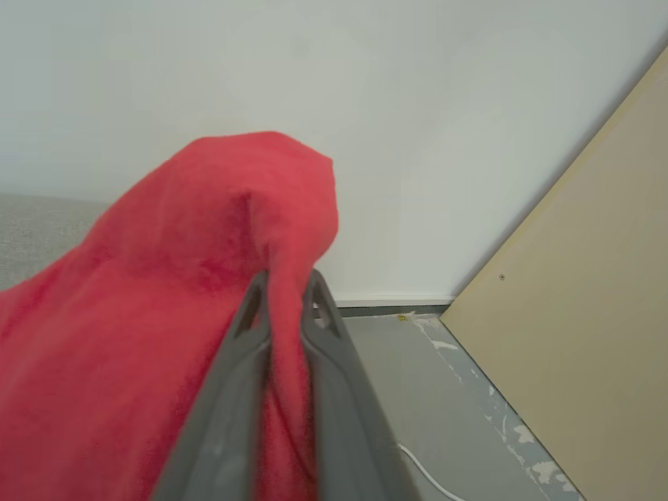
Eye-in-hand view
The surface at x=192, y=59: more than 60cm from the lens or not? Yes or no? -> No.
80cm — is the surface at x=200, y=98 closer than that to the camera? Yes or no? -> Yes.
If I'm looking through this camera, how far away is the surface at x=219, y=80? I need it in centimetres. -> 43.9
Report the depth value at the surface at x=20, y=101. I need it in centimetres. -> 39.1
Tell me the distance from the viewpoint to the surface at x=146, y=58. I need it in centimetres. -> 40.7
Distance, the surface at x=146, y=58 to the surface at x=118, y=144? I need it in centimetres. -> 11.0
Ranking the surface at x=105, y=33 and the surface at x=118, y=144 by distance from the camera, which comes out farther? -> surface at x=118, y=144
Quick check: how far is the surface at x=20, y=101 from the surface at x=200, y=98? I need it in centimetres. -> 19.3
